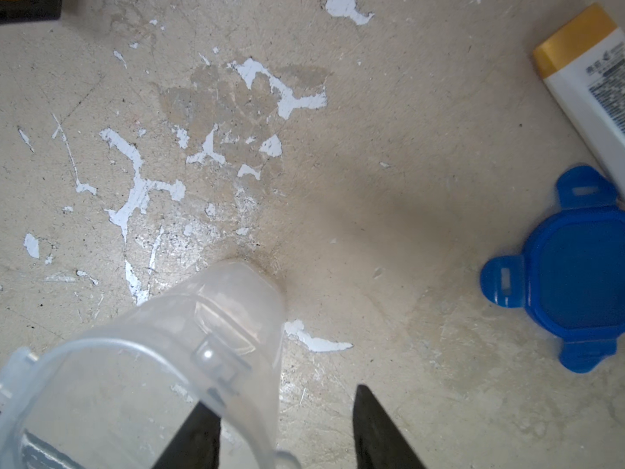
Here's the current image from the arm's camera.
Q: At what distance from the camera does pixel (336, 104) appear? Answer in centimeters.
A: Around 20.1 centimeters.
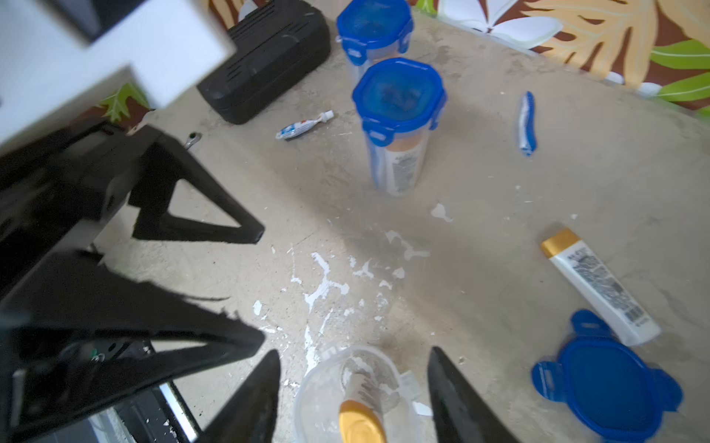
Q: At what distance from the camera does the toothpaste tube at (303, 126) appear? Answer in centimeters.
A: Around 41.3 centimeters.
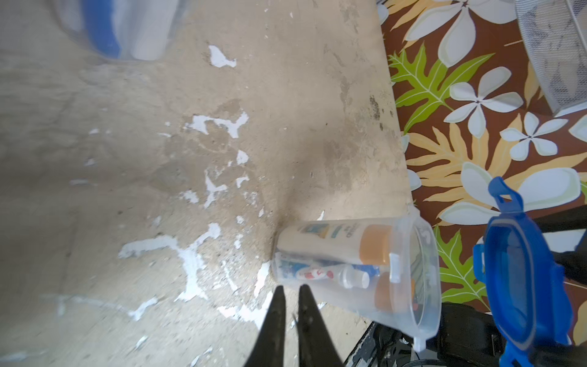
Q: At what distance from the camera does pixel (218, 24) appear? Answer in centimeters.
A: Around 21.6 centimeters.
